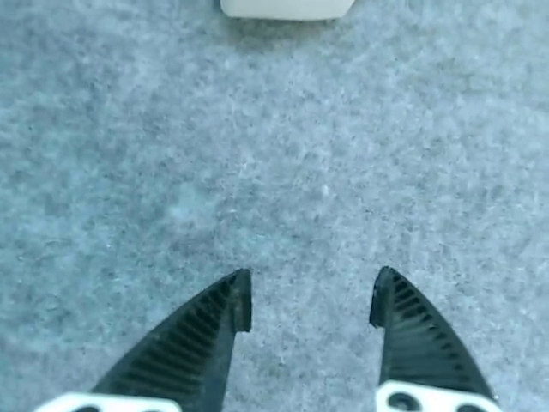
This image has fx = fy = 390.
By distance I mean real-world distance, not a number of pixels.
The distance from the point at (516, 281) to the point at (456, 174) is 2 inches.
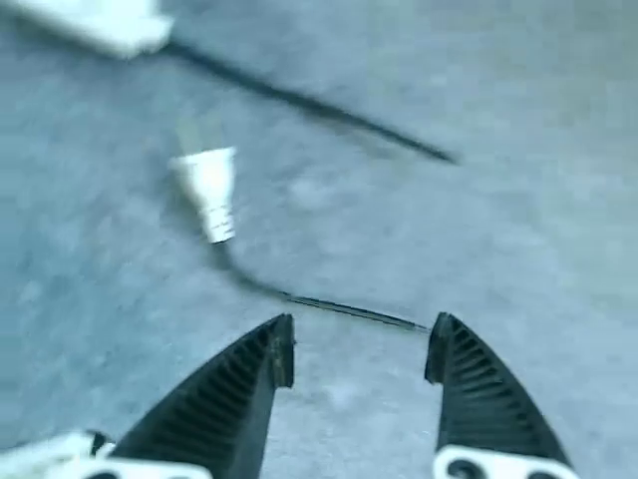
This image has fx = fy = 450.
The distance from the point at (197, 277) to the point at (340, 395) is 4 inches.
